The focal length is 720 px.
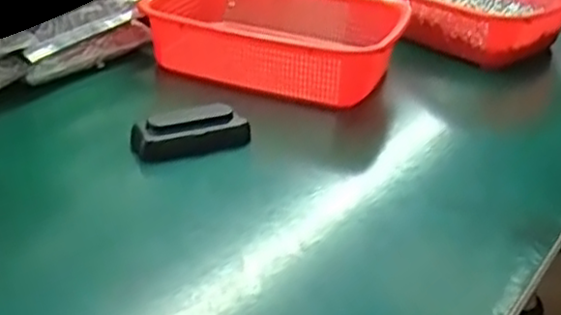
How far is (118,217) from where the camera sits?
759mm

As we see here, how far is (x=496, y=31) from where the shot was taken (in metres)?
0.853

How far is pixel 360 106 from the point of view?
776mm

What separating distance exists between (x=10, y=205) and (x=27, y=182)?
29 millimetres

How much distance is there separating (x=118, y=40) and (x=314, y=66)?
0.236m

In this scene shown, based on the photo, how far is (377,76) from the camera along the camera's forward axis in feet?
2.528

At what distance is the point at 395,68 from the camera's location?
0.983 metres

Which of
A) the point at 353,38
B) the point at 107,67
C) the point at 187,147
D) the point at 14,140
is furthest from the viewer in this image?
the point at 353,38

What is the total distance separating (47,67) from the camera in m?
0.737

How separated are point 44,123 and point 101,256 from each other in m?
0.151

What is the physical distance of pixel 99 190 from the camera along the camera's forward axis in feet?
2.486

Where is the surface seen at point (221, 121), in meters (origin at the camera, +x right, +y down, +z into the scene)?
(-0.055, -0.034, 0.670)

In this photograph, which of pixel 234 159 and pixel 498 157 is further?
pixel 498 157

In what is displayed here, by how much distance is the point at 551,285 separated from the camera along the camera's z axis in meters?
1.402

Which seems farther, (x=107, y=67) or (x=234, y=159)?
(x=107, y=67)

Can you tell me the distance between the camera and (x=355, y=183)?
1.074 m

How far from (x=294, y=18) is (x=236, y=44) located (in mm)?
194

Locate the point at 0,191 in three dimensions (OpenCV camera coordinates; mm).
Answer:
(-282, 35, 720)

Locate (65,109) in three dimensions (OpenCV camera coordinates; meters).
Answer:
(-0.227, -0.050, 0.754)

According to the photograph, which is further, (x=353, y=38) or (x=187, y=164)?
(x=353, y=38)

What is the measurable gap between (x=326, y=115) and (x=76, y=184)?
10.71 inches

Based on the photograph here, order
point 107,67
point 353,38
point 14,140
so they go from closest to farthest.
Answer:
point 14,140 → point 107,67 → point 353,38

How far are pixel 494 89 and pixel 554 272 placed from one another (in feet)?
2.104
